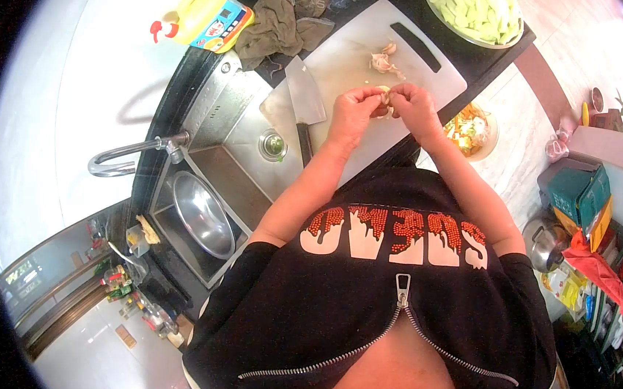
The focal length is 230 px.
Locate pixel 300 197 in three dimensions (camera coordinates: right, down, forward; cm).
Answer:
(-1.7, 0.5, 34.6)

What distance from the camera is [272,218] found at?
351mm

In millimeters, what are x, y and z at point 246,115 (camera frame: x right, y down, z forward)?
(-235, -280, 752)

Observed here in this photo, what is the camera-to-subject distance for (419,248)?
7.95 inches

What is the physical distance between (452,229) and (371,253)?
0.095 metres

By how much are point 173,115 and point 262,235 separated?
1.847ft

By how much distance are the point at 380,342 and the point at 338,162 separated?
260 mm

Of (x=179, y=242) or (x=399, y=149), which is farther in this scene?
(x=179, y=242)

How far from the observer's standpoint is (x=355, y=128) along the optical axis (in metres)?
0.330

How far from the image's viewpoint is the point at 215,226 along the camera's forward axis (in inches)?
34.63

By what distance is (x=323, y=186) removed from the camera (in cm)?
34.3

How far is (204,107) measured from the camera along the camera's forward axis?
58.7 cm

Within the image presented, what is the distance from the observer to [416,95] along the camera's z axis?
1.004 ft

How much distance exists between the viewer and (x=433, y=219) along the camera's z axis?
222mm

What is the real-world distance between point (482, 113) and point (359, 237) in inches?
38.85

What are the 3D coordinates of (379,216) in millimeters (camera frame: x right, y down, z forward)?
(74, 25, 238)

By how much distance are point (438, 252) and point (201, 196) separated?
94.2cm

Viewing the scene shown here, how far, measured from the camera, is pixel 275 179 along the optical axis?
2.539 ft

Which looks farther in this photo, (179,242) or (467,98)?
(179,242)

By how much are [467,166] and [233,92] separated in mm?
631
